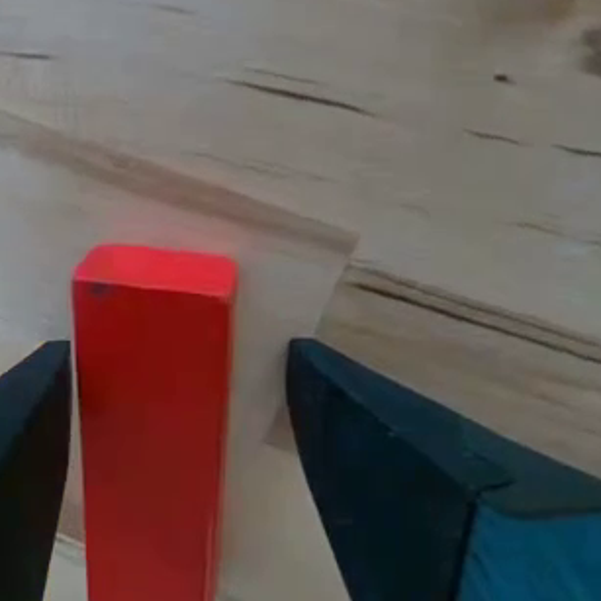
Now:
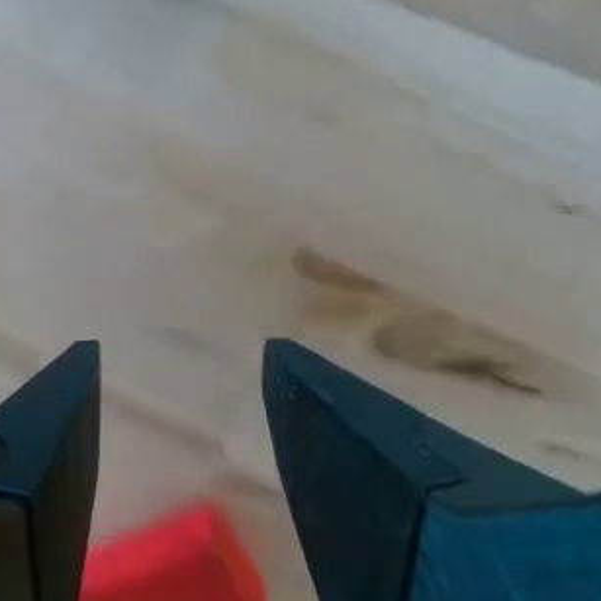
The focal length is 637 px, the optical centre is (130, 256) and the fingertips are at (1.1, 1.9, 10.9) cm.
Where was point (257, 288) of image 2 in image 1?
[399, 4]
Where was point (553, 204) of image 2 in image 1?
out of view
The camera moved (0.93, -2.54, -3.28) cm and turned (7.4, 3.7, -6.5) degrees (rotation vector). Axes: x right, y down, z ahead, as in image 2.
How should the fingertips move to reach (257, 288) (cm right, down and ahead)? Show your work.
Same point in image 1: (399, 4)
Lens distortion: small
Corrected for the turn = (399, 4) rotated by (-7.4, -3.7, 6.5) degrees = (363, 127)
Parallax in y = 127 - 288 = -161 px
Pixels from centre = 127 - 256 = -129 px
Depth = (focal length * move down - pixels from centre * move ahead) / parallax = (637 * (-2.54) - (-129) * (-3.28)) / (-161) = (-1617.98 - 423.12) / (-161) = -2041.1 / (-161) = 12.7 cm
Right of the camera = (x - centre x) * depth / focal length = (257 - 130) * 12.7 / 637 = 2.5 cm
Down from the camera = (y - centre y) * depth / focal length = (288 - 256) * 12.7 / 637 = 0.6 cm
From the fingertips = (right, down, depth) - fingertips = (2.5, 0.6, 12.7) - (1.1, 1.9, 10.9) = (1.4, -1.3, 1.8) cm
Between the fingers? no
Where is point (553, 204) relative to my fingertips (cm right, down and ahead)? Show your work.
Same point in image 1: out of view, so can't triangulate
Estimated depth ~ 11.0 cm
Right of the camera = (x - centre x) * depth / focal length = (553 - 130) * 11.0 / 637 = 7.3 cm
Down from the camera = (y - centre y) * depth / focal length = (204 - 256) * 11.0 / 637 = -0.9 cm
From the fingertips = (right, down, depth) - fingertips = (7.3, -0.9, 11.0) - (1.1, 1.9, 10.9) = (6.2, -2.8, 0.1) cm
Between the fingers? no
